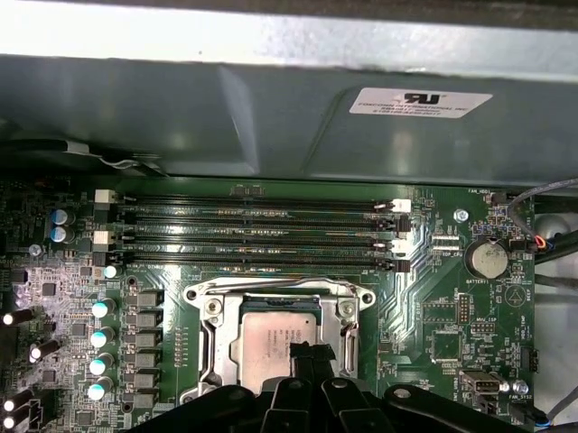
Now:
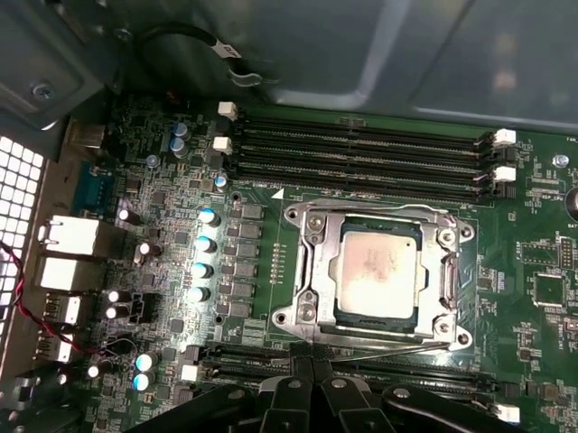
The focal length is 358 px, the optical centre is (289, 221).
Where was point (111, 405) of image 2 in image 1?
out of view
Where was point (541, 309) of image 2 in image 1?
[438, 366]
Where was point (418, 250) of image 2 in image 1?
[318, 325]
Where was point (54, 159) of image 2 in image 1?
out of view
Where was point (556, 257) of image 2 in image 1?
[454, 314]
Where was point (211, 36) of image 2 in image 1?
[61, 142]
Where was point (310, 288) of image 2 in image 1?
[212, 372]
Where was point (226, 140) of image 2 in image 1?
[106, 234]
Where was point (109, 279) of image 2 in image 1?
[7, 379]
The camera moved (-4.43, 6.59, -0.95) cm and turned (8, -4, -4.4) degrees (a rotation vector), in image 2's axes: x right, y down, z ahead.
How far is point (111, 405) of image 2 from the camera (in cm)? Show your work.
Same point in image 1: out of view, so can't triangulate
Depth by eye ~ 18.0 cm
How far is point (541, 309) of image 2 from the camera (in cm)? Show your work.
Same point in image 1: (438, 366)
Lens distortion: small
Without the rotation = (438, 366) rotated by (-8, 4, 4.4) degrees = (466, 448)
Shift in y = 448 - 309 = 139 px
Pixels from centre = 448 - 221 = 227 px
Depth = (focal length * move down - pixels from centre * move ahead) / shift = (358 * 6.59 - 227 * (-0.95)) / 139 = (2359.22 - (-215.65)) / 139 = 2574.87 / 139 = 18.5 cm
